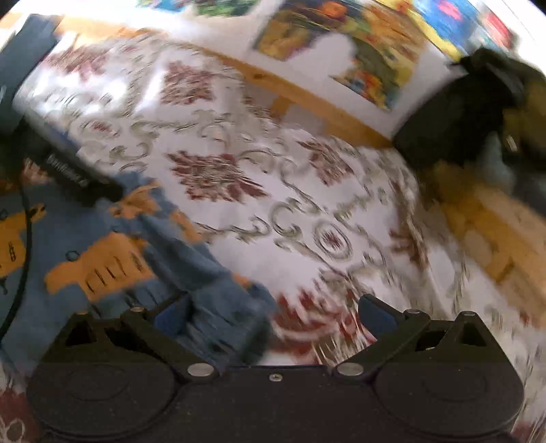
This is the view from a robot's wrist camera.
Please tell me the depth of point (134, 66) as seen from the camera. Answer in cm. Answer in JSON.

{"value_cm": 40.6}

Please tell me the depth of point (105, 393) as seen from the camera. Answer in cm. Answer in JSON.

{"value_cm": 3.9}

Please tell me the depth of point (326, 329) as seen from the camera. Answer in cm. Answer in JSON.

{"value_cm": 21.0}

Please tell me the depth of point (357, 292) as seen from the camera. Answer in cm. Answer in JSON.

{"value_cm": 25.7}

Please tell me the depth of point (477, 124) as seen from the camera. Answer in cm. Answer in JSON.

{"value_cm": 42.7}

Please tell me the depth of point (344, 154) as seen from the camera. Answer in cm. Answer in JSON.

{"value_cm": 64.6}

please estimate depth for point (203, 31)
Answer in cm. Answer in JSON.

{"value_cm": 66.2}

